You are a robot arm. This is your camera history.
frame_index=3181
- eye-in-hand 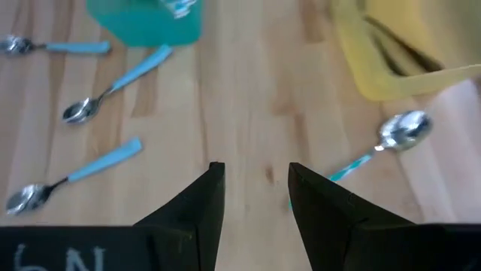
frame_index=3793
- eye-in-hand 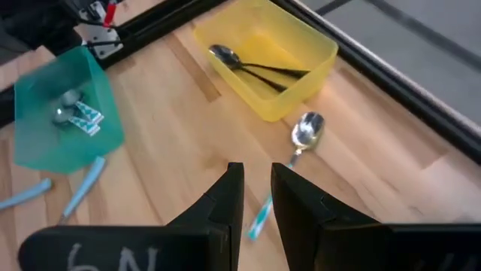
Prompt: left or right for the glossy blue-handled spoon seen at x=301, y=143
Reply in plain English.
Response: Should be right.

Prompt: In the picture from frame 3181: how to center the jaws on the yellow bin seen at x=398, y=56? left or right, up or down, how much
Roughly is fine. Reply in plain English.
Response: Slide 19 cm to the right and 4 cm up.

